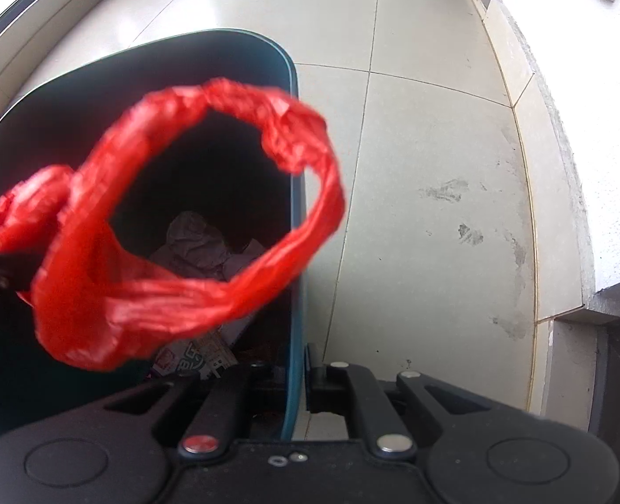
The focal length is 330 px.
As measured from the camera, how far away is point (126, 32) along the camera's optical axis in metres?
0.63

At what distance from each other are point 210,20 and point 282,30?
0.20 meters

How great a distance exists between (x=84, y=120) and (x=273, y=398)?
192mm

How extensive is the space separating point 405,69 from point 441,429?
23.59 inches

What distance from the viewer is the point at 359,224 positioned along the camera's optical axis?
398 mm

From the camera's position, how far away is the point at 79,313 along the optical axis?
0.295 ft

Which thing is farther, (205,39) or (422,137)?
(422,137)

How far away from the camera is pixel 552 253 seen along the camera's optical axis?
0.34m

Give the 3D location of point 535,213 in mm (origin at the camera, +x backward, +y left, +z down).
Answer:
(-389, -323, -60)

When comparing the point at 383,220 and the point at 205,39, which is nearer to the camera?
the point at 205,39

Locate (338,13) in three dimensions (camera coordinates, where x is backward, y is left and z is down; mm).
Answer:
(-593, -65, -538)

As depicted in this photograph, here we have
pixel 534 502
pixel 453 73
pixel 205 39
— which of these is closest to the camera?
pixel 534 502

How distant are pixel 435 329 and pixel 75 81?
396mm

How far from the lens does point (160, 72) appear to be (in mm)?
137

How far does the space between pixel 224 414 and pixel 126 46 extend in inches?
34.55

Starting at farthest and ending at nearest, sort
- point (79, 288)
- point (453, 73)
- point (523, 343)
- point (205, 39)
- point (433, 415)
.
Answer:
point (453, 73) > point (523, 343) > point (205, 39) > point (79, 288) > point (433, 415)

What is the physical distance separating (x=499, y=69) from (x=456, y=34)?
13.5cm

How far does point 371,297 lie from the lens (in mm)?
366

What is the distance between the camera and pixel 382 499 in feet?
0.13

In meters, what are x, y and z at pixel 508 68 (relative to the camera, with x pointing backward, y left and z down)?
(-0.485, -0.389, -0.368)

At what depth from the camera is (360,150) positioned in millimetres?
439

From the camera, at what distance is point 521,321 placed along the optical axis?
348 millimetres

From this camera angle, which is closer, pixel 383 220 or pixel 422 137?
pixel 383 220
